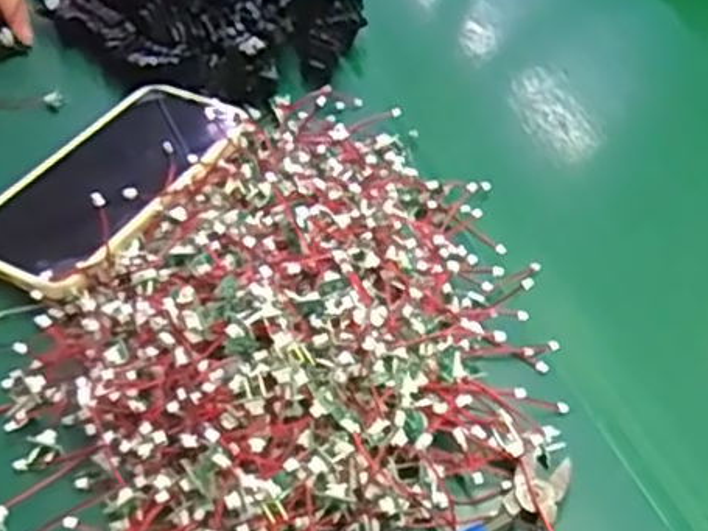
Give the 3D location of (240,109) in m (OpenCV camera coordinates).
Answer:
(-0.068, -0.093, 0.560)

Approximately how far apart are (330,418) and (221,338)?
60 millimetres

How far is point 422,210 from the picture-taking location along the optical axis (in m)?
0.49

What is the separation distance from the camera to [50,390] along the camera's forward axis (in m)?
0.41

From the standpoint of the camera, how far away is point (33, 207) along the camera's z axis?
0.50 metres

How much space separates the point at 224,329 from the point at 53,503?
10.3cm

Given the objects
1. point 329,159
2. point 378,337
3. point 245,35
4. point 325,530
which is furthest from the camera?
point 245,35

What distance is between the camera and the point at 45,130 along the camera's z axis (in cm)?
58.7

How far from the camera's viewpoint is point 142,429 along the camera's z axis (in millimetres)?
375

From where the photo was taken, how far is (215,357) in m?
0.38

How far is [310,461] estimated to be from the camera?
1.149ft

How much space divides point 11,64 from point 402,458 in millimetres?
410

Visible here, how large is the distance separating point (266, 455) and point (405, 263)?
120 mm

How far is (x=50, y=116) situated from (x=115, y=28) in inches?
3.01

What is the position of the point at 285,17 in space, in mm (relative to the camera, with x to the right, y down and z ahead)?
(-44, -158, 600)

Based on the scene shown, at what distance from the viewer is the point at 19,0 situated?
0.64 m

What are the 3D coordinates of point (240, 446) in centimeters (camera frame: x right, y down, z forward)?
(-4.6, 7.3, 36.2)

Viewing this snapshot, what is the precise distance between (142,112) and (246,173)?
0.328 ft

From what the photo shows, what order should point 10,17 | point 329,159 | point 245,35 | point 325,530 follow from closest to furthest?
point 325,530 → point 329,159 → point 245,35 → point 10,17

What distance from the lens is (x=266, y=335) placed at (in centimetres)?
38.3

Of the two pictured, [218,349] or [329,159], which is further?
[329,159]

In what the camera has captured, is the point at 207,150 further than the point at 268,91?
No

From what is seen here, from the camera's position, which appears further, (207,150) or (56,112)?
(56,112)
